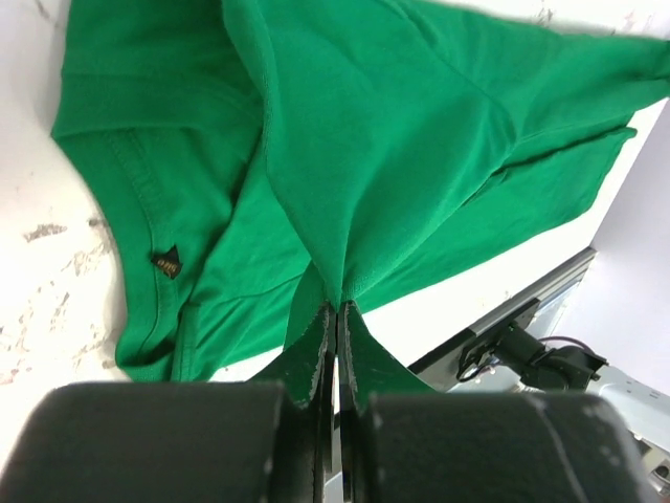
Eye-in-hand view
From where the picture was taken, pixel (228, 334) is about 259 millimetres away.
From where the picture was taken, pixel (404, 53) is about 226 millimetres away.
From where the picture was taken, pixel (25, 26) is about 135 millimetres away.
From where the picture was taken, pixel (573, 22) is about 332 millimetres away.
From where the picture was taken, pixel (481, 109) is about 258 millimetres away.
